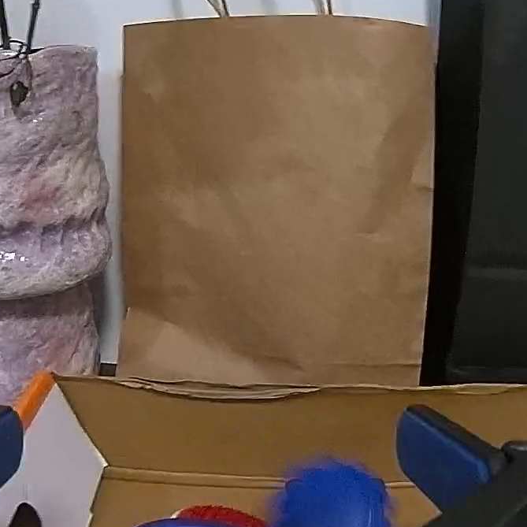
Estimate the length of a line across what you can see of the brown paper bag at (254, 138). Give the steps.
Physical size ~ 20.3 cm
Edges: (121, 137), (432, 141)
Apparent size = sqrt((432 - 121)**2 + (141 - 137)**2) = 311 px
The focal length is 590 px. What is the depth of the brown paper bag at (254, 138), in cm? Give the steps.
Distance = focal length * physical size / apparent size = 590 * 20.3 / 311 = 38.5 cm
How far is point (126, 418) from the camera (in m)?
0.31
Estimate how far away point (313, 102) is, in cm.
34.1
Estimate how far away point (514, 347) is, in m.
0.32
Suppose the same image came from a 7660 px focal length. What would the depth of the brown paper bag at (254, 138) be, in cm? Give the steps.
Distance = focal length * physical size / apparent size = 7660 * 20.3 / 311 = 500.0 cm
